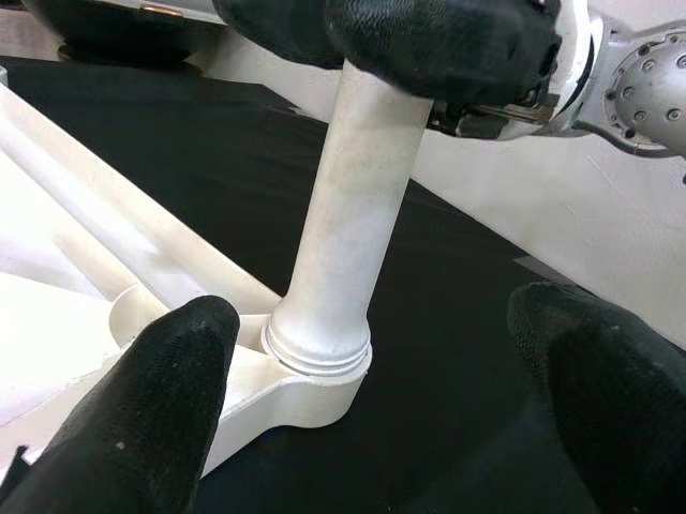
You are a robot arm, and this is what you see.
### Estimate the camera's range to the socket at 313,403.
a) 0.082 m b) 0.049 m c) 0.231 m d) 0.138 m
c) 0.231 m

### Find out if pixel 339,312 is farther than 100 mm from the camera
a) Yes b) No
a) Yes

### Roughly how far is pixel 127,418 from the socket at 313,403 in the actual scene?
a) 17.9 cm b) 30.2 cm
a) 17.9 cm

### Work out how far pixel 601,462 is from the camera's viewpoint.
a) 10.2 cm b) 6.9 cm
b) 6.9 cm

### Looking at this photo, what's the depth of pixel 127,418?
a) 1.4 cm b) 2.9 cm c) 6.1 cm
c) 6.1 cm

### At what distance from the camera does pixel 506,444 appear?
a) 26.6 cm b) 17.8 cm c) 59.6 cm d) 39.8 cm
a) 26.6 cm

